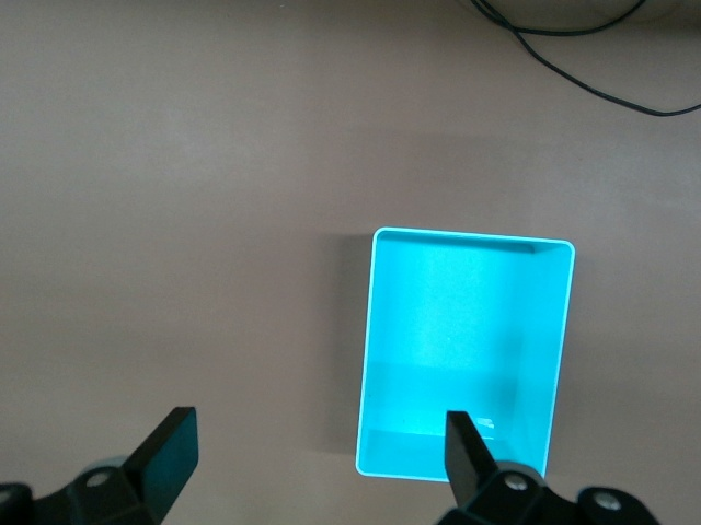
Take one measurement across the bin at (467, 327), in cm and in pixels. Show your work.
Real size ≈ 26.0 cm
Edge pixels: (365, 350), (560, 365)
Apparent size = √((560 − 365)² + (365 − 350)²) = 196 px
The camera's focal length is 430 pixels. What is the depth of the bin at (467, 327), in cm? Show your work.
Depth = focal length × real size ÷ apparent size = 430 × 26.0 ÷ 196 = 57.0 cm
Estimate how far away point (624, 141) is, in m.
0.57
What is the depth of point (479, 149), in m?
0.58
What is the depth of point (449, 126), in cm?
58.2
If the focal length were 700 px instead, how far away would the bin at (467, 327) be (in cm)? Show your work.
Depth = focal length × real size ÷ apparent size = 700 × 26.0 ÷ 196 = 92.9 cm
